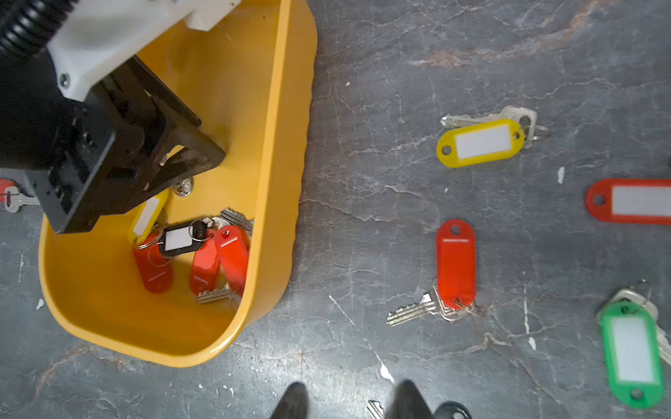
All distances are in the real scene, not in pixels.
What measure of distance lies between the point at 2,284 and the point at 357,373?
1.212 ft

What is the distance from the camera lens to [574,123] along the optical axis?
0.17 metres

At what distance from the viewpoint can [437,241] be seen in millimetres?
190

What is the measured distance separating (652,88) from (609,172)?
0.155ft

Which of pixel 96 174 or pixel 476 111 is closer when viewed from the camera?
pixel 96 174

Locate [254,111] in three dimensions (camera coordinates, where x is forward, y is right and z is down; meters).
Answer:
(0.241, -0.060, -0.069)

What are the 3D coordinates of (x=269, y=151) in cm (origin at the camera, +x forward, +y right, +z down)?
(15.9, -3.3, -2.7)

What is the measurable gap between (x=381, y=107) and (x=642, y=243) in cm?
16.3

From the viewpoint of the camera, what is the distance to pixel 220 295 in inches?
9.17

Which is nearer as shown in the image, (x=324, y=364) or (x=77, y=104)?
(x=77, y=104)

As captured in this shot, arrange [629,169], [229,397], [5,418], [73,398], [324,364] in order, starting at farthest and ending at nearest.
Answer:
[5,418] → [73,398] → [229,397] → [324,364] → [629,169]

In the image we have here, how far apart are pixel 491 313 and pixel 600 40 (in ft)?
0.52

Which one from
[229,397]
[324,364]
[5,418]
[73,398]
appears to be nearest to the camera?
[324,364]

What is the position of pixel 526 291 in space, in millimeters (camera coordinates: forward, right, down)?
(173, 109, 43)

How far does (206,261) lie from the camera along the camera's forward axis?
241 mm

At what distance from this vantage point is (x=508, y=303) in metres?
0.18

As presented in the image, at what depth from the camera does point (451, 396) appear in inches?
7.16

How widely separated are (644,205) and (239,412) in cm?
27.7

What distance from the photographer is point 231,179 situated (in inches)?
9.59

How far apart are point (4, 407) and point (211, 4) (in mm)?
400

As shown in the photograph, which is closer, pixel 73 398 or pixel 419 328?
pixel 419 328

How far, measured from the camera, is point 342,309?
8.22 inches

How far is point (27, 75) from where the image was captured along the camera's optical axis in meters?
0.13
